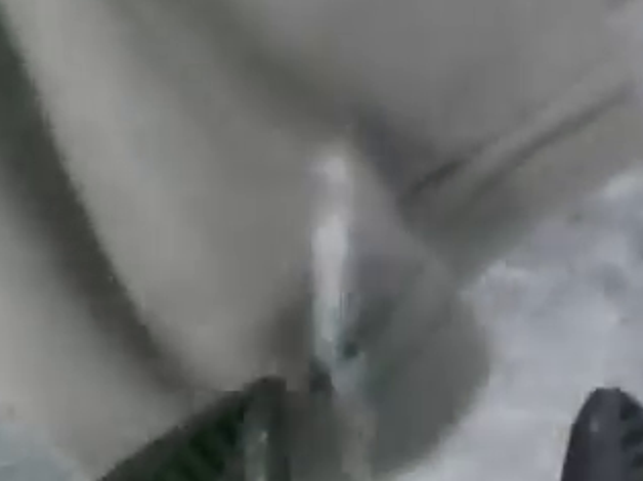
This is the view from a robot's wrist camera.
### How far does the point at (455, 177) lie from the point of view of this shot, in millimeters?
The point at (455, 177) sits about 175 mm away.

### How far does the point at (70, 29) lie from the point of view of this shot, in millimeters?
The point at (70, 29) sits about 156 mm away.

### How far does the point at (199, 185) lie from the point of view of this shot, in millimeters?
The point at (199, 185) sits about 165 mm away.

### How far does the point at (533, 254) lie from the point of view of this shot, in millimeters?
The point at (533, 254) sits about 185 mm away.

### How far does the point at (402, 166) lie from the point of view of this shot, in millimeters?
The point at (402, 166) sits about 170 mm away.

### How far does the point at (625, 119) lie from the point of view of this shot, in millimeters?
The point at (625, 119) sits about 174 mm away.

